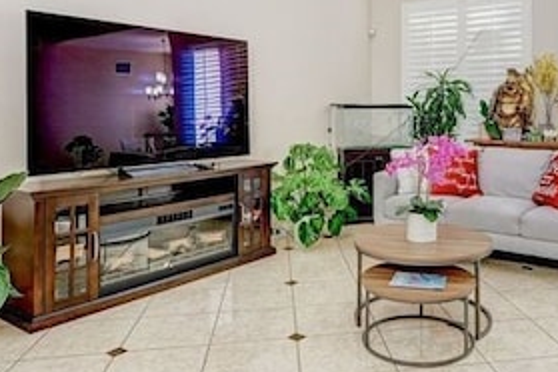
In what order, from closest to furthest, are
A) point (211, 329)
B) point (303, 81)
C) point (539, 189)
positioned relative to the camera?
point (211, 329) < point (539, 189) < point (303, 81)

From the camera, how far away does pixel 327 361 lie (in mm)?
2665

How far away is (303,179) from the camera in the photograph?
4.46m

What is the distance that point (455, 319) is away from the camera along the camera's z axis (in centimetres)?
300

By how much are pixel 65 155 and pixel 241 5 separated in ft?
6.47

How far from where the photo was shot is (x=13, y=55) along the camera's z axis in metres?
3.37

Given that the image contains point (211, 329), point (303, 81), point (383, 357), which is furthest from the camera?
point (303, 81)

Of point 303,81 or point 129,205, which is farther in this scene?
point 303,81

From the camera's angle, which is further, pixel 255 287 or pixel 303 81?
pixel 303 81

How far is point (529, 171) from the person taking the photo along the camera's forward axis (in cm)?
394

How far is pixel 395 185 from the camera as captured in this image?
436 cm

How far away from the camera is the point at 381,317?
10.3 ft

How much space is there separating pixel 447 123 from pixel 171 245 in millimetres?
2736

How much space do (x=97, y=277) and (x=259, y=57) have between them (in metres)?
2.26

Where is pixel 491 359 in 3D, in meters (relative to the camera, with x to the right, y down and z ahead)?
(1.02, 0.81, 2.54)

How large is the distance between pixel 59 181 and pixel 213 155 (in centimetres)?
106

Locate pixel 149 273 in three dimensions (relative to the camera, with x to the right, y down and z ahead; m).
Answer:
(-0.79, 0.52, 3.73)

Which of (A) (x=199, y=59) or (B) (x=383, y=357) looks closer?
(B) (x=383, y=357)

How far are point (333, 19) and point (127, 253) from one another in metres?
3.12

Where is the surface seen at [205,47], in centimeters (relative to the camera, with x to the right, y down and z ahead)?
(-53, -106, 402)

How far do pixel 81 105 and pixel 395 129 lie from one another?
2.93 m

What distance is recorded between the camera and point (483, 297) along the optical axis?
3278 millimetres

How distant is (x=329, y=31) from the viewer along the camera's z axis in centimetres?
531
